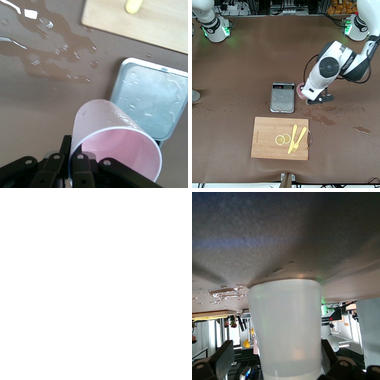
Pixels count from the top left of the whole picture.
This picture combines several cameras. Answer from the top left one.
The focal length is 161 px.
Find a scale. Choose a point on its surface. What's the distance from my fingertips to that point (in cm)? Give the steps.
Where the fingertips would meet: at (72, 151), depth ≈ 16.4 cm
Scale: at (156, 101), depth ≈ 31.1 cm
Forward = object depth − fingertip depth = 31.1 − 16.4 = 14.7 cm
Right of the fingertips ≈ 15.3 cm
Down from the fingertips ≈ -4.1 cm
Straight-line distance = √(forward² + right² + down²) = √(14.7² + 15.3² + (-4.1)²) = 21.6 cm
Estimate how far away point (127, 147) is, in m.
0.176
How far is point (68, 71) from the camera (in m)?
0.329
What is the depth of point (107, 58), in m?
0.322
